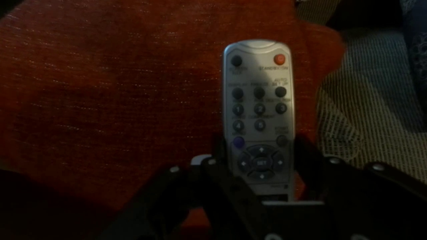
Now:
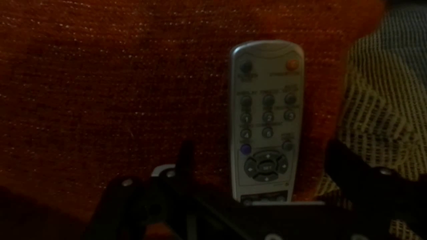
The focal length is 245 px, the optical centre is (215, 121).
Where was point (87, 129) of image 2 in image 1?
[158, 148]
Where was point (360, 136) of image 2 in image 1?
[329, 140]
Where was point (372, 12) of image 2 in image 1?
[335, 55]
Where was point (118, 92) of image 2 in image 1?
[177, 124]
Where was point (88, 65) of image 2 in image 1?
[156, 108]
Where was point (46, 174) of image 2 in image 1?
[128, 180]
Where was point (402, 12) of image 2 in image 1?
[368, 40]
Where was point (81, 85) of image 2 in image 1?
[153, 121]
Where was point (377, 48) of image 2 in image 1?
[350, 70]
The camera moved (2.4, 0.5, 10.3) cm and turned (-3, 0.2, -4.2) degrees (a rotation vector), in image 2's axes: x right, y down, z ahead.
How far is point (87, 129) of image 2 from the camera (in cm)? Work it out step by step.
Match in image 1: (158, 148)
Lens distortion: small
Corrected for the turn = (158, 148) rotated by (3, -0.2, 4.2) degrees = (156, 131)
Disparity in x = 156 − 87 = 69 px
Pixels from centre = 156 − 215 = -59 px
Depth = (focal length × move right − pixels from centre × move ahead) / disparity = (245 × 2.4 − (-59) × 10.3) / 69 = (588 − (-607.7)) / 69 = 1195.7 / 69 = 17.3 cm
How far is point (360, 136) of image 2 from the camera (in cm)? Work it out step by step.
Match in image 1: (329, 140)
Lens distortion: small
Corrected for the turn = (329, 140) rotated by (3, -0.2, 4.2) degrees = (326, 135)
Disparity in x = 326 − 360 = -34 px
Pixels from centre = 326 − 215 = 111 px
Depth = (focal length × move right − pixels from centre × move ahead) / disparity = (245 × 2.4 − 111 × 10.3) / (-34) = (588 − 1143.3) / (-34) = -555.3 / (-34) = 16.3 cm
